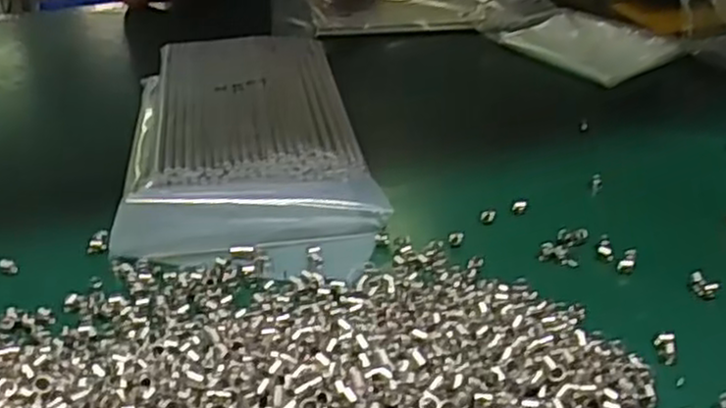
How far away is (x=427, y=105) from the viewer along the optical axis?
2.693 ft

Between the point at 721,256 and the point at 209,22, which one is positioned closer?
the point at 721,256

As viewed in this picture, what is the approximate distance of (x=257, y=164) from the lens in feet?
2.087

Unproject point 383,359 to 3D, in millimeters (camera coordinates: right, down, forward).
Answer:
(11, 83, 409)

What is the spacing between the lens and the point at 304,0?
1.060 metres

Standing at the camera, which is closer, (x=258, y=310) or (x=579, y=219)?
(x=258, y=310)

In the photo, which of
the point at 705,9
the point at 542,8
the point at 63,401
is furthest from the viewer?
the point at 542,8

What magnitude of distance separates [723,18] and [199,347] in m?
0.742

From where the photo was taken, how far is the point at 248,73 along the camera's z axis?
795mm

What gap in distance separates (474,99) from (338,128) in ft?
0.650

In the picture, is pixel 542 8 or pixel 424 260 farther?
pixel 542 8

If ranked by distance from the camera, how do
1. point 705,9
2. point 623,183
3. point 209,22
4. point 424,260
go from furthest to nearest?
point 209,22 → point 705,9 → point 623,183 → point 424,260

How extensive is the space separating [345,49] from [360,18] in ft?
0.329

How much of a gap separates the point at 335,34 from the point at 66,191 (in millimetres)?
411

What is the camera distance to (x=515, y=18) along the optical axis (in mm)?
992

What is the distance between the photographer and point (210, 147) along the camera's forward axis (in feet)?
2.158

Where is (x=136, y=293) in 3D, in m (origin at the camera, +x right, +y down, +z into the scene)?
(-0.156, 0.062, 0.528)

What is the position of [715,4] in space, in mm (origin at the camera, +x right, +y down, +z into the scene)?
(418, -236, 904)

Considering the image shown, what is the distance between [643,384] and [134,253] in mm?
360

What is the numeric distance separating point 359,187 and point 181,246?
155mm

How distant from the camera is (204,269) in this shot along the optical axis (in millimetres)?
550

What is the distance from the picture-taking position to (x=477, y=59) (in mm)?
895

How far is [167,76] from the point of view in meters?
0.809
